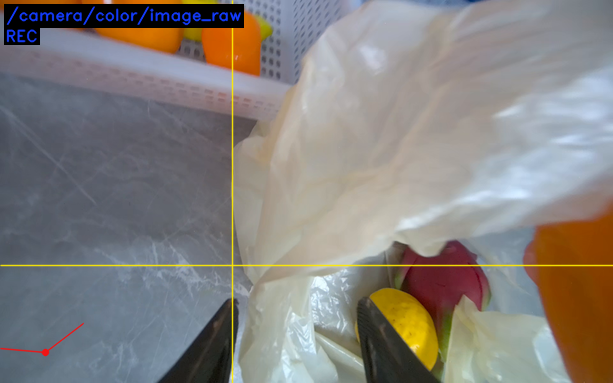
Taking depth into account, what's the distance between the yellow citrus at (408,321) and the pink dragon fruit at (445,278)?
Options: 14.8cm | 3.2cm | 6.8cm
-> 6.8cm
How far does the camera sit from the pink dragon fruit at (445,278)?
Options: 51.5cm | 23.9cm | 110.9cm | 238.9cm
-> 23.9cm
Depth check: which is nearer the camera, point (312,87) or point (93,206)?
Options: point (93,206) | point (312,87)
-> point (312,87)
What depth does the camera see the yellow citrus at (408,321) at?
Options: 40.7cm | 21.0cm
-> 21.0cm
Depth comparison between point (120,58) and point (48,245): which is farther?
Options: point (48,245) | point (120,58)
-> point (48,245)
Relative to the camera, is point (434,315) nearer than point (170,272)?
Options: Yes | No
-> No
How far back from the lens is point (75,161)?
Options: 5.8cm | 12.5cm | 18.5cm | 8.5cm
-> 18.5cm
